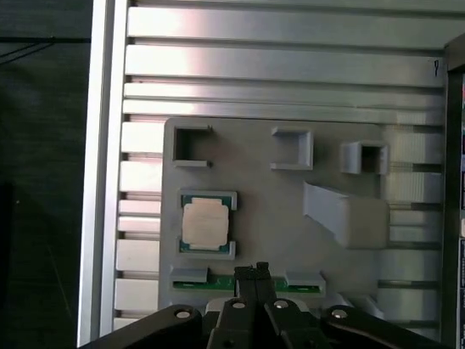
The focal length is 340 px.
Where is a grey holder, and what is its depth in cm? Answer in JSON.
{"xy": [357, 221], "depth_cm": 19.5}
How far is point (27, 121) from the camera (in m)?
1.21
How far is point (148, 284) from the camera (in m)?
0.34
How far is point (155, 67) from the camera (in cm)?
34.6
